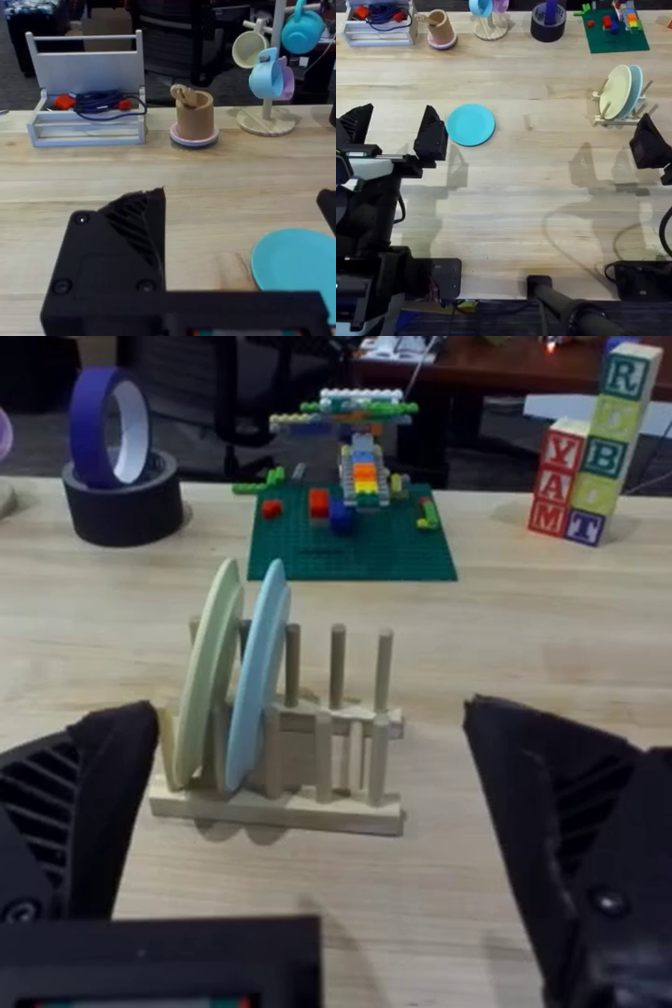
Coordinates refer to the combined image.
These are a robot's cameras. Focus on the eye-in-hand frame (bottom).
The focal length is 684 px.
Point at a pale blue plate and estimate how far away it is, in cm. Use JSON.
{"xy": [256, 677], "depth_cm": 28.4}
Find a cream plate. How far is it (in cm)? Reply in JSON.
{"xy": [208, 672], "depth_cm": 29.1}
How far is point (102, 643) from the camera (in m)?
0.46
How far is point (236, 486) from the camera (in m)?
0.63
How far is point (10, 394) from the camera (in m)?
2.94
